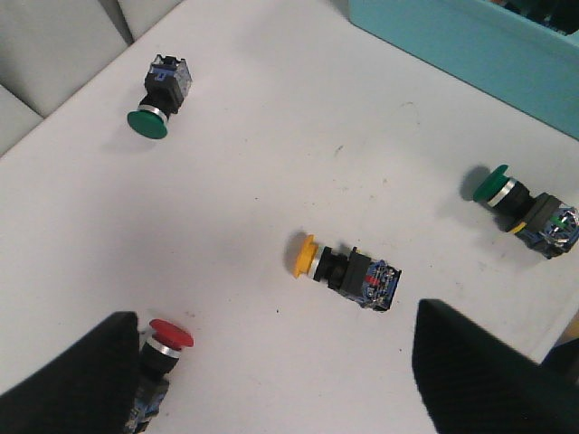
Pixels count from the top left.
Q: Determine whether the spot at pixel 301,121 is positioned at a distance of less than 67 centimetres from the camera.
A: yep
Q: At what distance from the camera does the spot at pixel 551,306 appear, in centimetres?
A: 34.4 centimetres
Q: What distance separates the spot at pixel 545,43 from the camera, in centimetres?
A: 32.2 centimetres
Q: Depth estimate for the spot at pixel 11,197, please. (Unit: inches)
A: 15.9 inches
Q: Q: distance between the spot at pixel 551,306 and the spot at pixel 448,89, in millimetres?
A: 206 millimetres
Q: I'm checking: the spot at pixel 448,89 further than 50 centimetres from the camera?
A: nope
